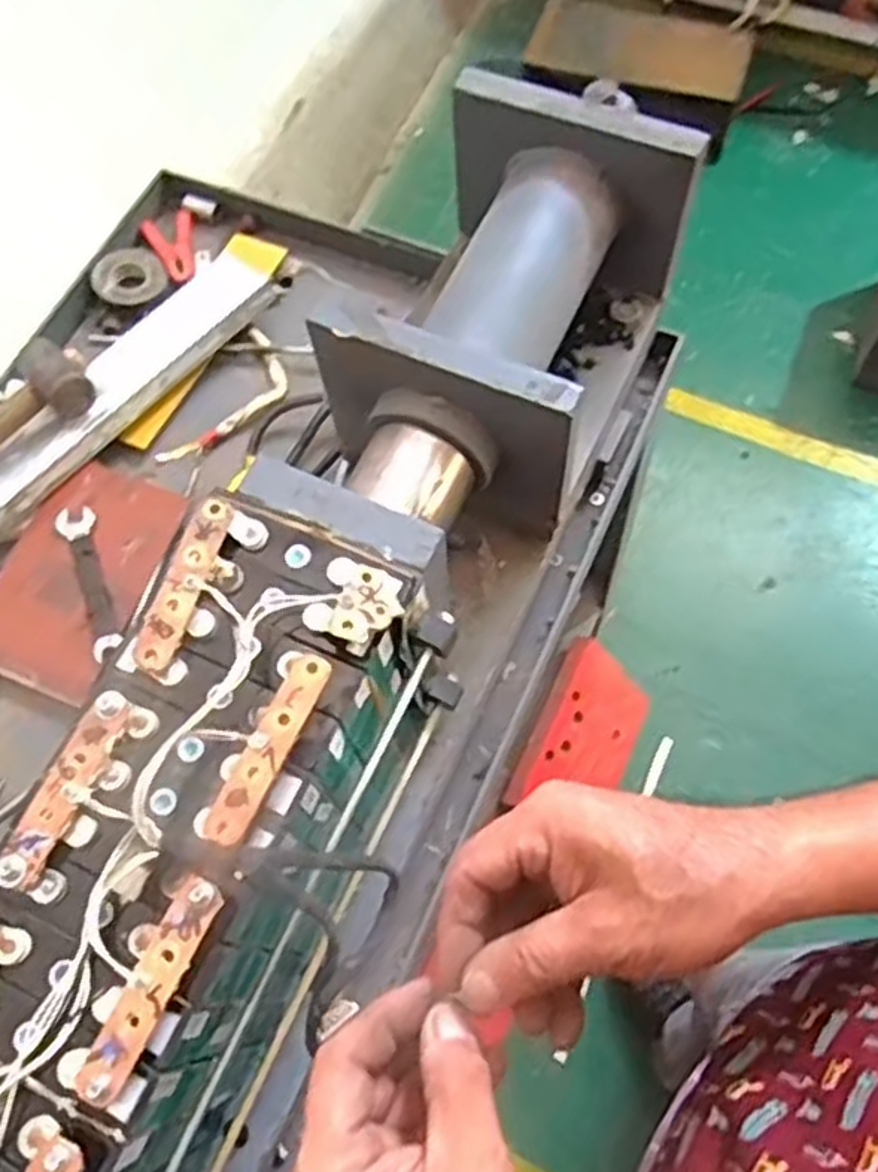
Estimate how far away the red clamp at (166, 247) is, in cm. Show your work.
Edge pixels: (181, 207), (181, 284)
Real size across the line of sight ≈ 8.4 cm
Size in pixels = 284 - 207 = 77 px
Focal length ≈ 930 px
Depth = focal length * real size / size in pixels = 930 * 8.4 / 77 = 101.5 cm
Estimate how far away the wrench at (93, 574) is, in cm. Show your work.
Edge pixels: (66, 509), (102, 662)
Real size across the line of sight ≈ 14.4 cm
Size in pixels = sqrt((102 - 66)^2 + (662 - 509)^2) = 157 px
Depth = focal length * real size / size in pixels = 930 * 14.4 / 157 = 85.3 cm
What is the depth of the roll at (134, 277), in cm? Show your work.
Edge pixels: (89, 277), (168, 277)
Real size across the line of sight ≈ 8.4 cm
Size in pixels = 168 - 89 = 79 px
Depth = focal length * real size / size in pixels = 930 * 8.4 / 79 = 98.9 cm
